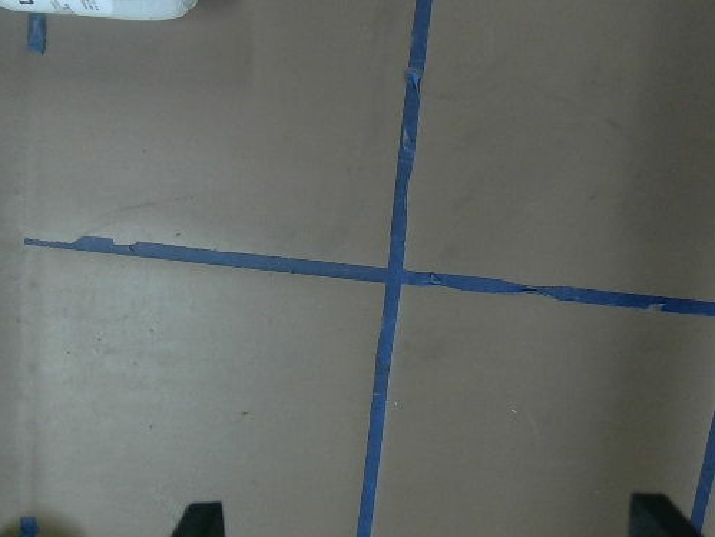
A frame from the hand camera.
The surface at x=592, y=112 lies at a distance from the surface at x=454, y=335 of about 172mm.
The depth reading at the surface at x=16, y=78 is 434mm.
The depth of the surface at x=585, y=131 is 425mm.
